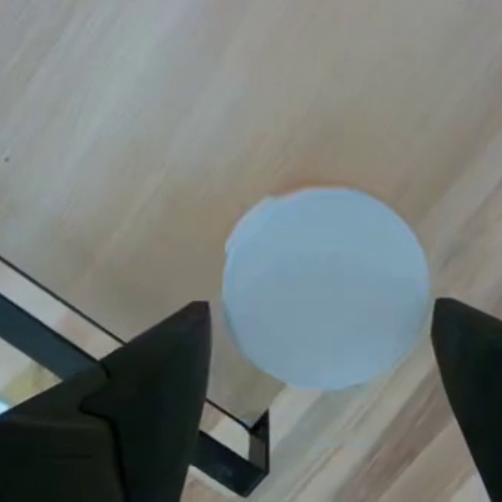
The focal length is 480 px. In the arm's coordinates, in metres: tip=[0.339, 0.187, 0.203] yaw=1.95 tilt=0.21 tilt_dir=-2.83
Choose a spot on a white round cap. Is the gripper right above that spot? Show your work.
White round cap: at (326, 283)
Going straight down, the gripper lands at: (321, 322)
Offset right in the image: about 0.001 m
Offset up in the image: about 0.010 m
Image right, in the arm's axes = (cos(yaw), sin(yaw)) = (cos(1.95), sin(1.95)) = (-0.370, 0.929)
Image up, in the arm's axes = (-sin(yaw), cos(yaw)) = (-0.929, -0.370)
Move = offset right * image right + offset up * image up = 0.001 * (-0.370, 0.929) + 0.010 * (-0.929, -0.370) = (-0.010, -0.003) m
New position = tip + move = (0.339, 0.187) + (-0.010, -0.003) = (0.329, 0.184) m
Distance to move = sqrt((-0.010)^2 + (-0.003)^2) = 0.010 m
Lined up (within 0.02 m)? 0.010 < 0.02, so yes
